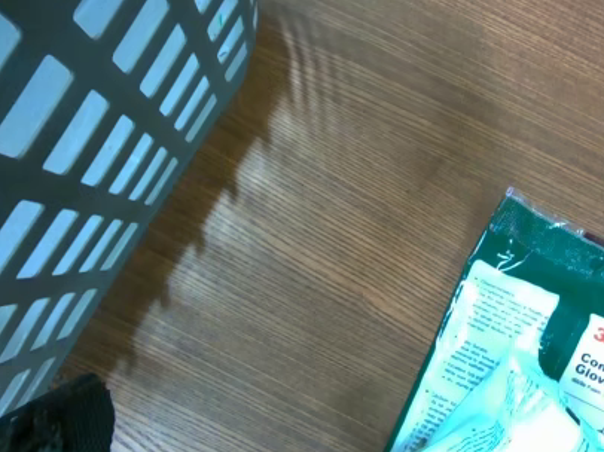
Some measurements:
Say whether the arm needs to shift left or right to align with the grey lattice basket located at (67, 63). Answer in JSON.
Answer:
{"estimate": "left"}
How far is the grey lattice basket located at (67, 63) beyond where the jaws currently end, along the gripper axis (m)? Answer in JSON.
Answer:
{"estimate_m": 0.055}
